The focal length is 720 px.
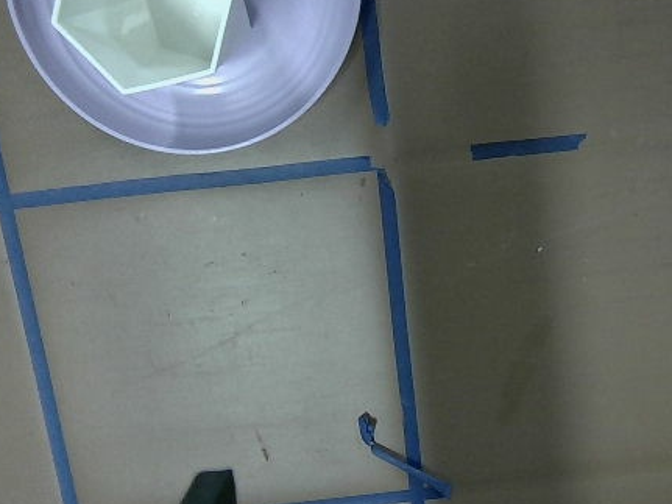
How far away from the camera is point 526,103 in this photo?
1.445 feet

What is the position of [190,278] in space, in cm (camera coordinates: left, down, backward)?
(9.4, 1.7, -48.3)

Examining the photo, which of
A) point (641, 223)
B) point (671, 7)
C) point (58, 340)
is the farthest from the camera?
point (58, 340)

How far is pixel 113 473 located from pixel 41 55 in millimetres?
284

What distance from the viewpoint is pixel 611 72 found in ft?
1.418

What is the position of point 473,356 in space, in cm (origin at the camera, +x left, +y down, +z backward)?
(-9.3, 7.1, -48.9)

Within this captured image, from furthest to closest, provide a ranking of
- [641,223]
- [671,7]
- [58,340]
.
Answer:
[58,340], [641,223], [671,7]

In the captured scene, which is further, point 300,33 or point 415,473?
point 415,473

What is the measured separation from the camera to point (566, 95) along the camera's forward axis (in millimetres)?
438

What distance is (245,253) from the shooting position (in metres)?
0.477

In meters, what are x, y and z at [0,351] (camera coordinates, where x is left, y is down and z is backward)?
(0.219, 0.065, -0.503)

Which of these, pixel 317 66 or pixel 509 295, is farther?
pixel 509 295

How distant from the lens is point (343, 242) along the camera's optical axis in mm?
471

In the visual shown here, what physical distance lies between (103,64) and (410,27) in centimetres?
18.0

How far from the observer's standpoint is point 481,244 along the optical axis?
0.467 metres

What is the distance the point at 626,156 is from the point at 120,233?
0.328m

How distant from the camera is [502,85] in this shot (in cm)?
43.8

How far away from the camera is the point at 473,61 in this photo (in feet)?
1.427

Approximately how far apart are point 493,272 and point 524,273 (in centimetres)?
2.1

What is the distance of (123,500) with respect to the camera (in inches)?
20.89

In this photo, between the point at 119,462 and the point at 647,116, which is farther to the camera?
the point at 119,462

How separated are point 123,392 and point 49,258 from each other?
102 millimetres

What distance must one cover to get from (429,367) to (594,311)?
0.388ft
